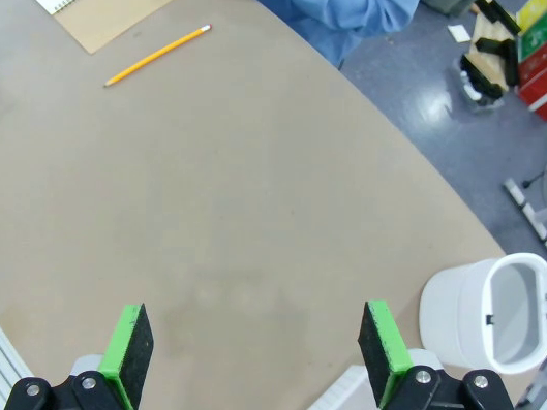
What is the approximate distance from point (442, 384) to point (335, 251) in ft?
1.240

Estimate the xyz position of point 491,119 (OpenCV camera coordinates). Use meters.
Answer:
(1.146, -0.448, 1.708)

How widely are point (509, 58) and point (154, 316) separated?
2.209 meters

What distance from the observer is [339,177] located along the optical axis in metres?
0.493

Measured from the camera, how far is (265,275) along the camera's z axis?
44.7cm

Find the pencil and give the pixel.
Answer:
(156, 56)

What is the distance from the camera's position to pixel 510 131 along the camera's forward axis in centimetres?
171.4

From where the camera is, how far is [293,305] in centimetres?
44.2

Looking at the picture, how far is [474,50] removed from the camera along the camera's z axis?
1799 mm

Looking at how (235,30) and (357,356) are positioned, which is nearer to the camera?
(357,356)

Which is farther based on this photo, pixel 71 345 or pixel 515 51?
pixel 515 51

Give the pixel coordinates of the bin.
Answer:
[494,315]

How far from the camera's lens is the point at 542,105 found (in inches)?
67.16

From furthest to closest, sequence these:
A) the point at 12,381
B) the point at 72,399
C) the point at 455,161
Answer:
the point at 455,161 → the point at 12,381 → the point at 72,399

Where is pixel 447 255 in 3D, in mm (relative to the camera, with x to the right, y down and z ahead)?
(245, 71, 489)

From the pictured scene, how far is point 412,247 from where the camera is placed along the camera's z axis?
0.484 m

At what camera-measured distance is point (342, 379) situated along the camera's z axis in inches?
16.32

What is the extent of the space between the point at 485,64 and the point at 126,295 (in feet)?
6.469

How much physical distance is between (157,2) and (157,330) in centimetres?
49.2
